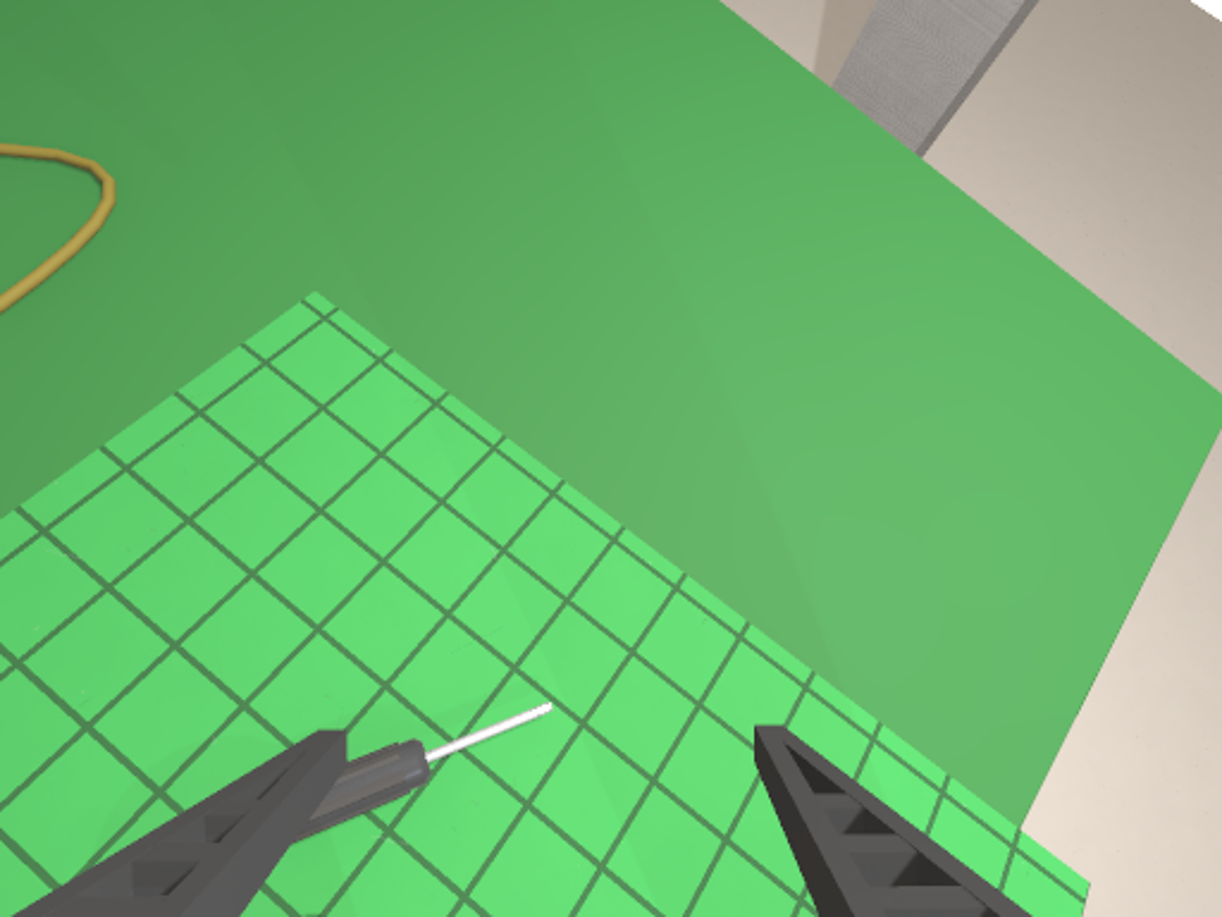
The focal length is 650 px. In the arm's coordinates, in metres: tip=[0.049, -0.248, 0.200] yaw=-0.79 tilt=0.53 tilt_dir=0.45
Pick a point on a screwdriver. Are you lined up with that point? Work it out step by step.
Screwdriver: at (395, 774)
Going straight down, the gripper lands at: (498, 760)
Error right in the image ≈ -0.045 m
Error up in the image ≈ -0.005 m
Image right, in the arm's axes = (cos(yaw), sin(yaw)) = (cos(-0.79), sin(-0.79)) = (0.704, -0.710)
Image up, in the arm's axes = (-sin(yaw), cos(yaw)) = (0.710, 0.704)
Move = error right × image right + error up × image up = -0.045 × (0.704, -0.710) + (-0.005) × (0.710, 0.704) = (-0.035, 0.028) m
Goal = tip + move = (0.049, -0.248) + (-0.035, 0.028) = (0.014, -0.220) m
Length of the move = √((-0.035)² + 0.028²) = 0.045 m
Lined up (within 0.02 m)? 0.045 ≥ 0.02, so no
